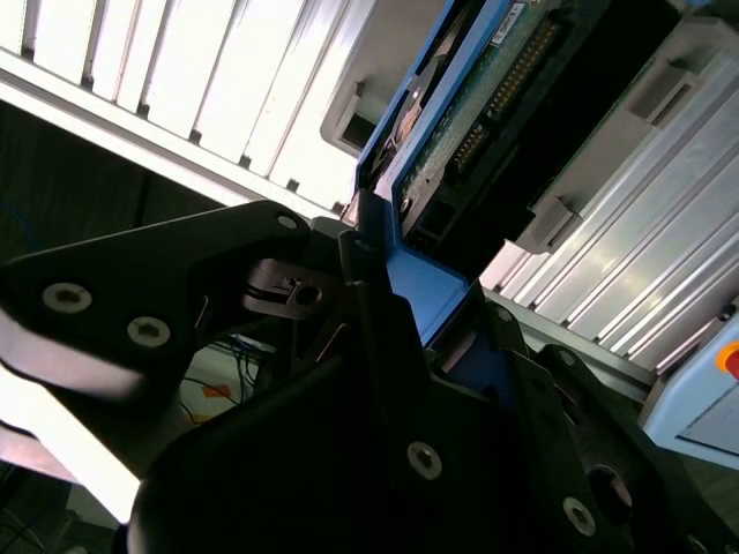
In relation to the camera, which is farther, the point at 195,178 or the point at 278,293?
the point at 195,178

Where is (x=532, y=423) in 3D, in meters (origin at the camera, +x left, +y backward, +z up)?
(-0.029, -0.080, -0.026)

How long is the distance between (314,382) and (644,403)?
1.586 feet

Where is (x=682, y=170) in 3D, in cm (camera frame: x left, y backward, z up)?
(-23.9, -34.4, 7.9)

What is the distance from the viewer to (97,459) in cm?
6.5

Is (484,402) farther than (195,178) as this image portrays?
No

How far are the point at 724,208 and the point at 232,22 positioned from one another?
394 millimetres

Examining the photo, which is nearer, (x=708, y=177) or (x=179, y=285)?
(x=179, y=285)

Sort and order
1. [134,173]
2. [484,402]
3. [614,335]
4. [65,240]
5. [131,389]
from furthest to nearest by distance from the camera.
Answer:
[65,240], [134,173], [614,335], [484,402], [131,389]

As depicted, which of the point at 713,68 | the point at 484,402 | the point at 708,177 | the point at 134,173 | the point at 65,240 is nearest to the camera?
the point at 484,402

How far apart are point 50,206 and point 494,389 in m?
1.50

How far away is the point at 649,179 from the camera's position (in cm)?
34.8

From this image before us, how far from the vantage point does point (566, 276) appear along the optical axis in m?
0.40

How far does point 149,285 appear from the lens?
76 millimetres

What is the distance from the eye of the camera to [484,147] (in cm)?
11.4

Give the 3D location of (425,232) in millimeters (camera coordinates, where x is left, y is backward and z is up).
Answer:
(-16, -126, 12)

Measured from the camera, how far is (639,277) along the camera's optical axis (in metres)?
0.40

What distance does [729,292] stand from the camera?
15.82 inches

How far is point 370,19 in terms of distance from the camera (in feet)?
0.95

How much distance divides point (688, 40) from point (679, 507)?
318 mm

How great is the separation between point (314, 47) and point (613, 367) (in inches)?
15.85

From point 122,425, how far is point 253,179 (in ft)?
1.01

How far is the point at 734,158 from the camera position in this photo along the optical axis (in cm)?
33.8
